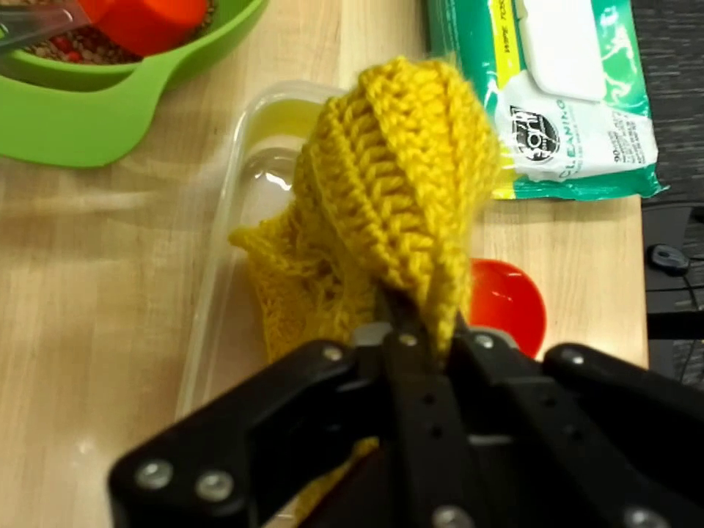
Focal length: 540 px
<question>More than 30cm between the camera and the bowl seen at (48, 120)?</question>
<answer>No</answer>
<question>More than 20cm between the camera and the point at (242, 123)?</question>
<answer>Yes</answer>
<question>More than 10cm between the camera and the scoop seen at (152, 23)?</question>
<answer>Yes</answer>
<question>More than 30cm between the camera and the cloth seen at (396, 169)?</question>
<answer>No</answer>
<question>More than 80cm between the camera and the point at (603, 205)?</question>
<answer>No</answer>
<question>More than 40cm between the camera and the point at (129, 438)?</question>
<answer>No</answer>
